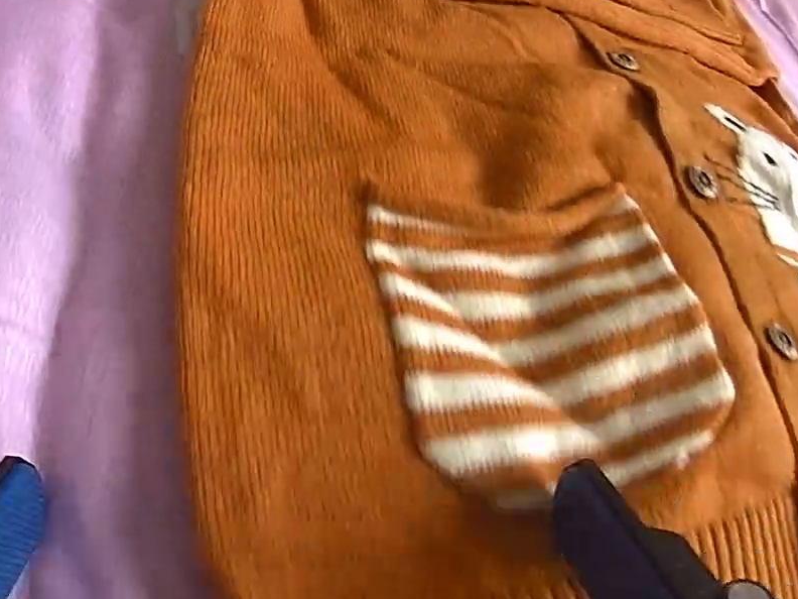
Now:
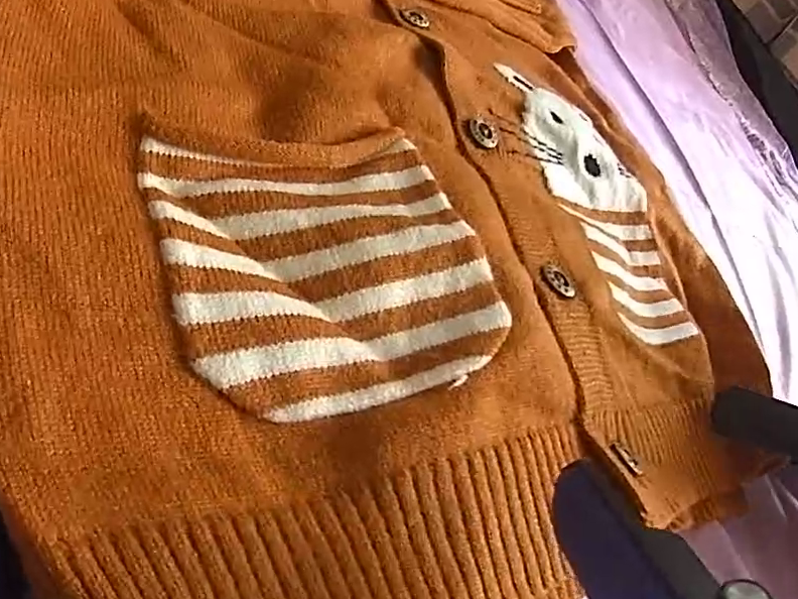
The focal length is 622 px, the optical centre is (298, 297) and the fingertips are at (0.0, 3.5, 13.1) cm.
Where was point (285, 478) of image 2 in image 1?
[507, 567]
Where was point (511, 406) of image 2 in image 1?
[730, 483]
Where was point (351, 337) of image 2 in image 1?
[575, 420]
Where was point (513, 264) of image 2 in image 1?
[736, 327]
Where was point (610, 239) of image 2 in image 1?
out of view
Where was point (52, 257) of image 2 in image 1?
[281, 336]
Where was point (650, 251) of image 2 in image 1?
out of view
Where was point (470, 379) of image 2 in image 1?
[691, 459]
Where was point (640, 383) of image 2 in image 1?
out of view
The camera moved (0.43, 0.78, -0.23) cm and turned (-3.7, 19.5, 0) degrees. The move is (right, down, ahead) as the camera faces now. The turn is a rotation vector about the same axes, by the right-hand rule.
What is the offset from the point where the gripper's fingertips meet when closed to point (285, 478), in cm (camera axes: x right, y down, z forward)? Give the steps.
In image 1: (507, 567)
Lens distortion: too large to triangulate
Depth ≈ 11.0 cm
Right of the camera = (x − centre x) × depth ÷ focal length = (285 − 298) × 11.0 ÷ 622 = -0.2 cm
Down from the camera = (y − centre y) × depth ÷ focal length = (478 − 297) × 11.0 ÷ 622 = 3.2 cm
From the fingertips = (right, down, depth) − fingertips = (-0.2, 3.2, 11.0) − (0.0, 3.5, 13.1) = (-0.2, -0.3, -2.1) cm
Between the fingers? yes
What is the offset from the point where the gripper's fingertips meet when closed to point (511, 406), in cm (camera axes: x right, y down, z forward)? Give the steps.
In image 1: (730, 483)
Lens distortion: too large to triangulate
Depth ≈ 14.0 cm
Right of the camera ≈ 5.0 cm
Down from the camera ≈ 2.6 cm
From the fingertips = (right, down, depth) − fingertips = (5.0, 2.6, 14.0) − (0.0, 3.5, 13.1) = (5.0, -0.9, 0.9) cm
Between the fingers? no
